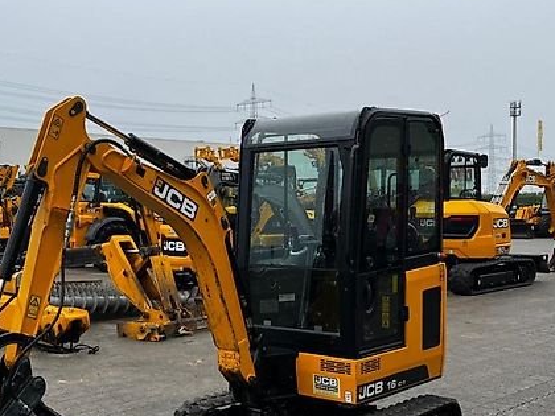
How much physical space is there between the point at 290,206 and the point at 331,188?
339 mm

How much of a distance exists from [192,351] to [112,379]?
1.59 meters

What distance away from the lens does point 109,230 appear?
16.9m

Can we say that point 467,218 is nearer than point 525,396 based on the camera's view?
No

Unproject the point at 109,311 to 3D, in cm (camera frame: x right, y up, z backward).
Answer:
(-257, -157, -1194)

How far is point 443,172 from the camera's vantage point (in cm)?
592

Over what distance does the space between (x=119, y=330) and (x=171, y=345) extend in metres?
0.98

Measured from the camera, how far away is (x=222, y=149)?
80.2 ft

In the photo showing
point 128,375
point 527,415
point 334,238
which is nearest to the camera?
point 334,238

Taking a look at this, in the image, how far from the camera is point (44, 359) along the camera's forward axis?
9.14m

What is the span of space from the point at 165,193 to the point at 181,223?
24cm

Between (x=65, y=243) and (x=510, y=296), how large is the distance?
12102 mm

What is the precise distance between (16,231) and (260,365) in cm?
190

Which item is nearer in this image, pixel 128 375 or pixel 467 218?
pixel 128 375

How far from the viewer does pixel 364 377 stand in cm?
514

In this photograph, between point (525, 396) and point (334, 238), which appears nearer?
point (334, 238)

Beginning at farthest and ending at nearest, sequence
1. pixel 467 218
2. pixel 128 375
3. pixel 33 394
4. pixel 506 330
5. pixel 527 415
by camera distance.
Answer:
pixel 467 218 → pixel 506 330 → pixel 128 375 → pixel 527 415 → pixel 33 394

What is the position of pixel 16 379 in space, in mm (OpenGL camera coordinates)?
(-1321, -866, -3906)

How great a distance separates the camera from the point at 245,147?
571cm

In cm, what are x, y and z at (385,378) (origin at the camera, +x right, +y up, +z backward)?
(73, -115, -536)

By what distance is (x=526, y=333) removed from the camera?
11021 mm

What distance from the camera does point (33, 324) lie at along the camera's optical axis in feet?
13.1

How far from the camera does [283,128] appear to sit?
5.55 metres
